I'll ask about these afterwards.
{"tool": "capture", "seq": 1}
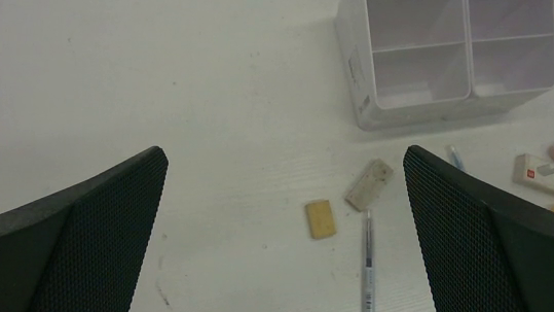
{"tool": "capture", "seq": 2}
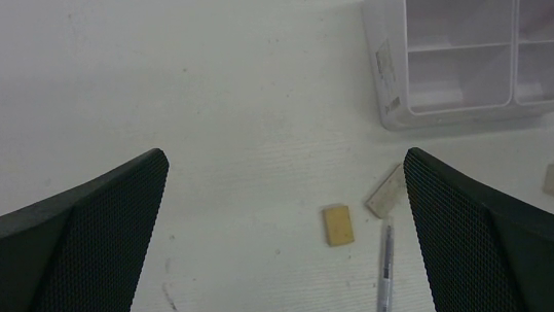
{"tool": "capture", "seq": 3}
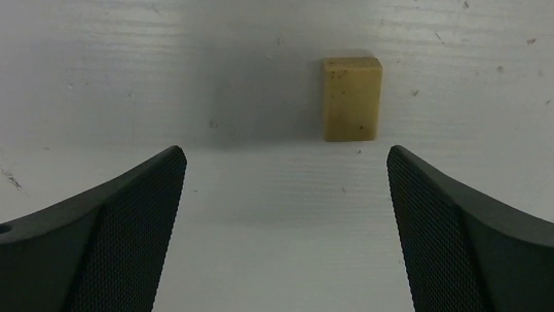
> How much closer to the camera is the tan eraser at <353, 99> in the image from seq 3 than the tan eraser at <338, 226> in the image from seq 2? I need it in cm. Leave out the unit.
20
